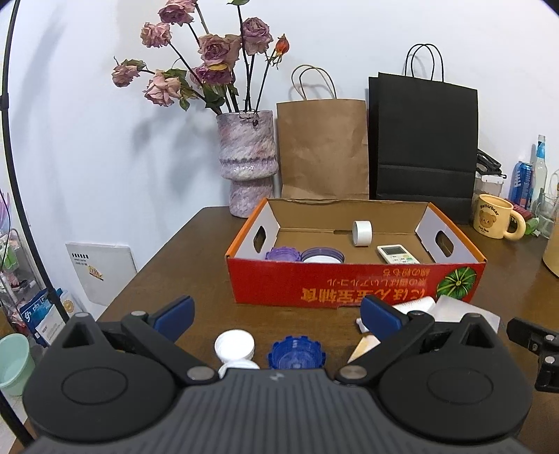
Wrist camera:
pixel [447, 188] z distance from camera (cm): 50
dist pixel [436, 82] to pixel [187, 22] (cm): 52
pixel [187, 22] to pixel [298, 346] depth separation (cm): 10
direct distance pixel [447, 188]–pixel [298, 346] (cm): 50
pixel [190, 344] to pixel [397, 264] straight line (cm): 25
depth at pixel [190, 344] (cm): 27
